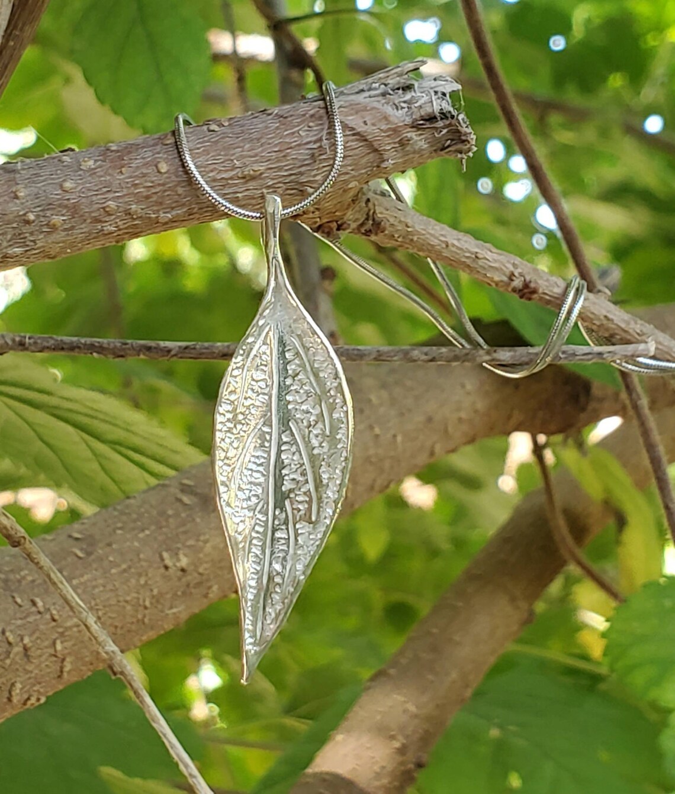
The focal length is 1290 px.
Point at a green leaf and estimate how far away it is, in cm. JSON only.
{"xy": [630, 510], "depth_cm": 21.7}
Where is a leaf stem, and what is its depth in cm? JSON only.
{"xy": [558, 658], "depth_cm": 21.9}
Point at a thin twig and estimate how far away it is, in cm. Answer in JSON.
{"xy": [563, 529], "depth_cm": 21.6}
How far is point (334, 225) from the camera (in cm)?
14.8
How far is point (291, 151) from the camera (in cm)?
14.2
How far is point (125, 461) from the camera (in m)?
0.190
